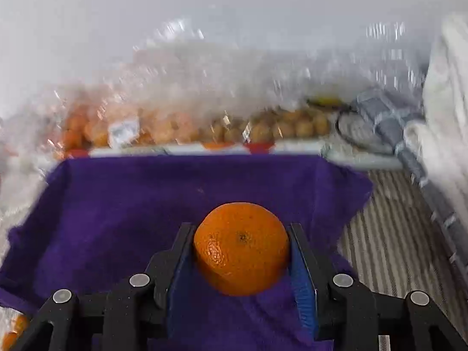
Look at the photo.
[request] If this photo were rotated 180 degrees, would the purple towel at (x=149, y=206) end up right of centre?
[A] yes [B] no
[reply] A
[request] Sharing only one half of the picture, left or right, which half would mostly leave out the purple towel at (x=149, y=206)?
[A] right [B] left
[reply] A
